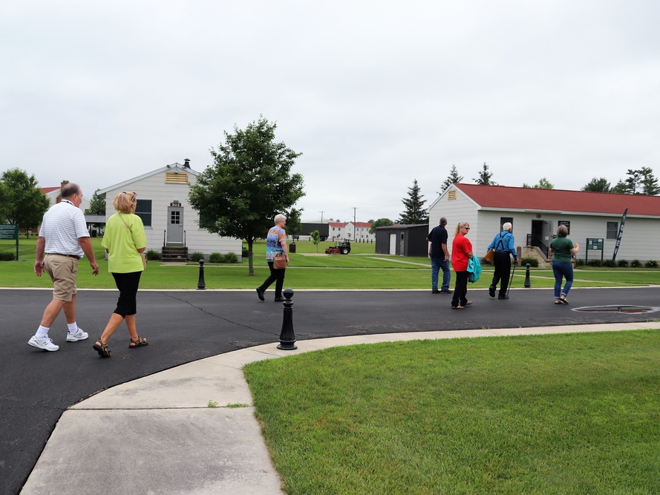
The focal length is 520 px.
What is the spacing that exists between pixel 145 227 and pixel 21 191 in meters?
32.2

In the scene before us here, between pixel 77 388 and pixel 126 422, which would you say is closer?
pixel 126 422

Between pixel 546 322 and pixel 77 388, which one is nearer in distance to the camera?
pixel 77 388

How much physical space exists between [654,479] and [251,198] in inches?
667

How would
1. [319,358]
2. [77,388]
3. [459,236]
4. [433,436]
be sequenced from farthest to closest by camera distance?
[459,236] → [319,358] → [77,388] → [433,436]

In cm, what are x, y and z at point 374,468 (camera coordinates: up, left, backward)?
(-142, -29, -334)

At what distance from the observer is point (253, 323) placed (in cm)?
851

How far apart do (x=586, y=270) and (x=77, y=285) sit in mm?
25616

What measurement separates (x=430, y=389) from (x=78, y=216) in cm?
441

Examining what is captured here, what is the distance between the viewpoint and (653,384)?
5307mm

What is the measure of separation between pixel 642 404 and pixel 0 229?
97.5 ft

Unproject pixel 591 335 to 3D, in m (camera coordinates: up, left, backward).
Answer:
(-1.35, -4.04, -8.00)

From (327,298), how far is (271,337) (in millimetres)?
4921

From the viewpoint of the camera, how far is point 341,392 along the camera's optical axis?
15.6ft

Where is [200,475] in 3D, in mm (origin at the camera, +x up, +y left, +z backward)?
(-1425, 807, -3253)

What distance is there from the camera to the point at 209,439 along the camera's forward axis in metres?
3.76

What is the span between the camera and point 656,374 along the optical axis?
562 centimetres

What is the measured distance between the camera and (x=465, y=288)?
10.8 metres

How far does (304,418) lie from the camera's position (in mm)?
4122

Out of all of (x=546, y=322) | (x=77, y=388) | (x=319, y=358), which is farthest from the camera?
(x=546, y=322)

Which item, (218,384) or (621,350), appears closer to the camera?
(218,384)

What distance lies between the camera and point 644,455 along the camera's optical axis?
3745 millimetres

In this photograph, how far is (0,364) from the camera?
5.40m
